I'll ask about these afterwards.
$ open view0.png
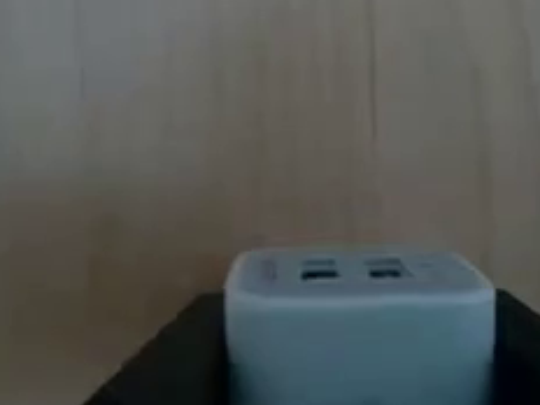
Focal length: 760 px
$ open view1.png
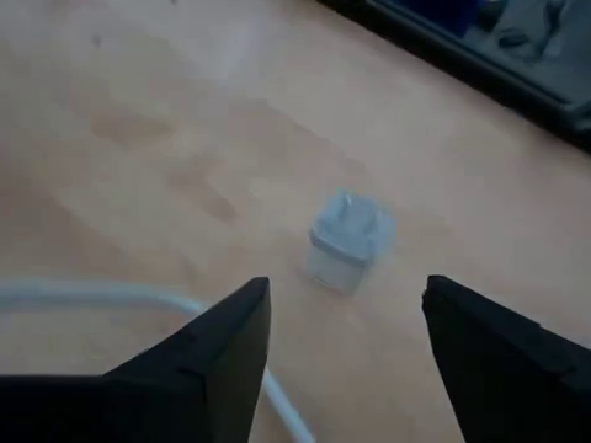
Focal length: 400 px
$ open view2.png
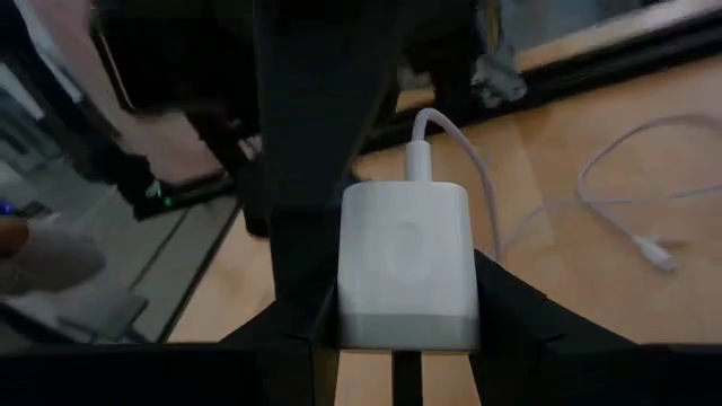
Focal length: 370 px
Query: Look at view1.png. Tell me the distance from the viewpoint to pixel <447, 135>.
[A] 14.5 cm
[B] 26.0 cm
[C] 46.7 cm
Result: [B] 26.0 cm
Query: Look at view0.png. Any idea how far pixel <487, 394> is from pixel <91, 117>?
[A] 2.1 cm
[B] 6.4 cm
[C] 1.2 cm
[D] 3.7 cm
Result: [B] 6.4 cm
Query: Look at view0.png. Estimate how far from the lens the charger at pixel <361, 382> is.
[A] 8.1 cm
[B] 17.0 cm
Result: [A] 8.1 cm
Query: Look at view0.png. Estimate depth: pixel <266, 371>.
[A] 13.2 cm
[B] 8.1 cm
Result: [B] 8.1 cm
